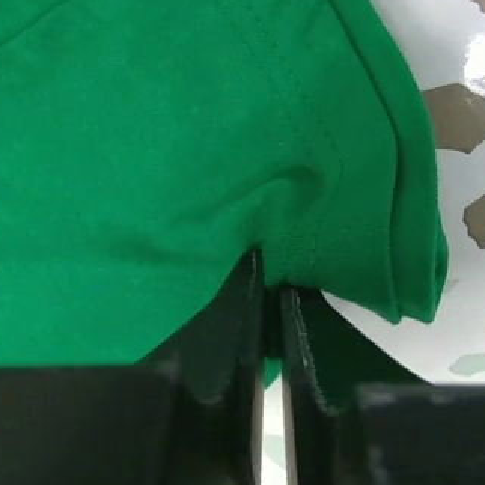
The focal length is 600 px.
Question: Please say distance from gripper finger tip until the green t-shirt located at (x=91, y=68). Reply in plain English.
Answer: My estimate: 64mm.

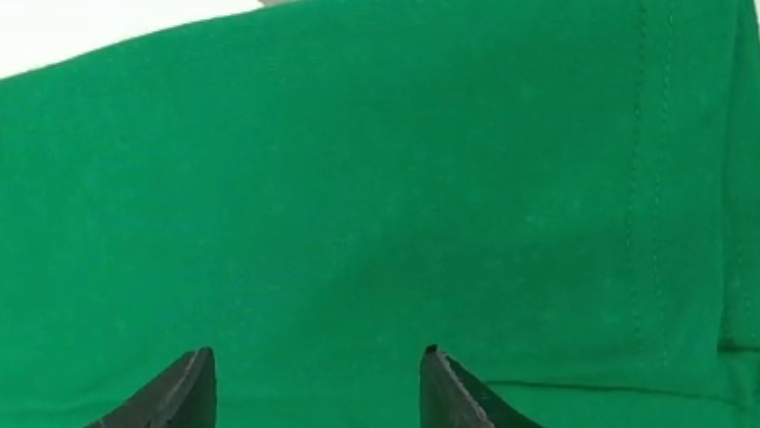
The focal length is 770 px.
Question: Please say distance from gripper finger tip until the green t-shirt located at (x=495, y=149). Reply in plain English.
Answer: My estimate: 83mm.

